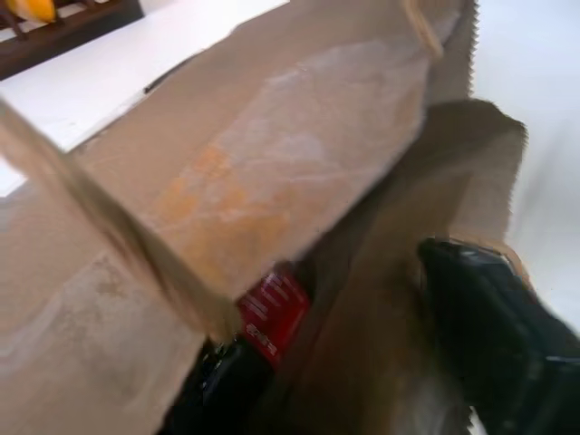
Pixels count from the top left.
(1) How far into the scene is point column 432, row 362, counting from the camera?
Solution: 81 millimeters
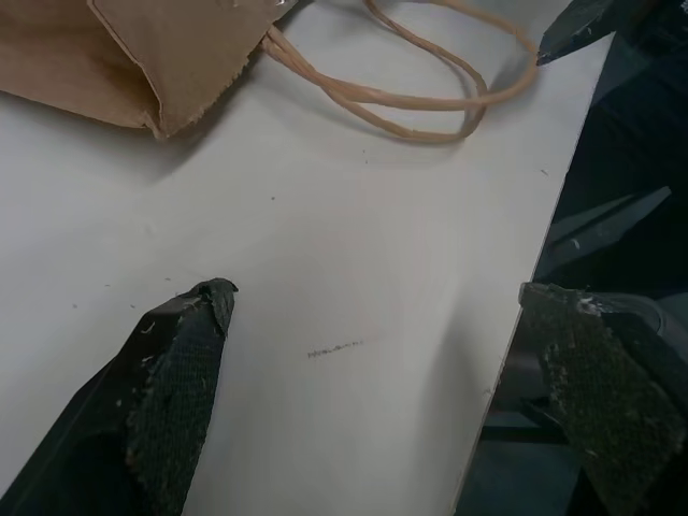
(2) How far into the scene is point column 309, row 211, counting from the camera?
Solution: 130 millimeters
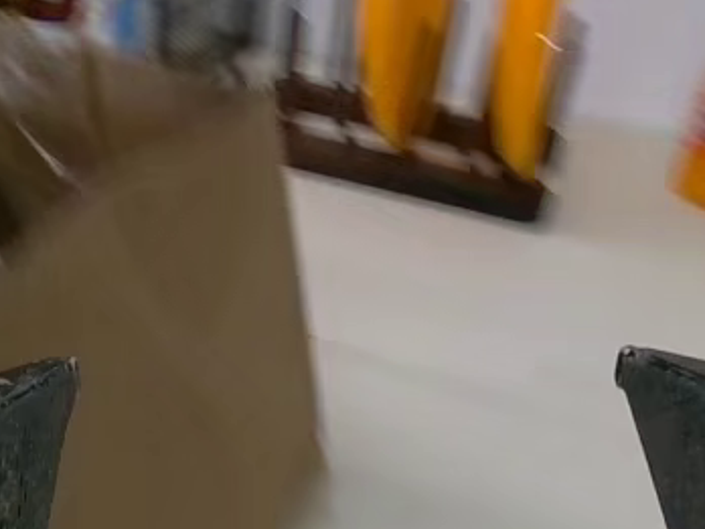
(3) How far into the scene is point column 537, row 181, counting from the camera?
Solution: 479 millimeters
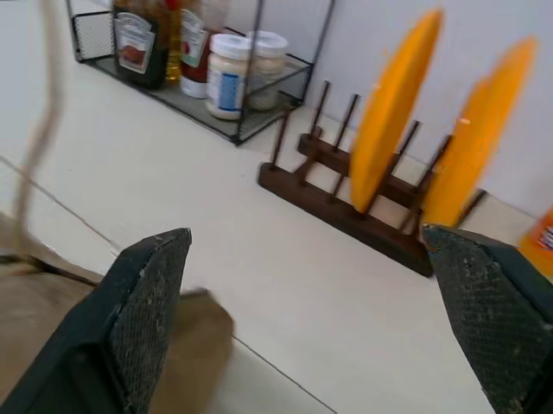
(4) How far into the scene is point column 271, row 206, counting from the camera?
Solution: 361 millimeters
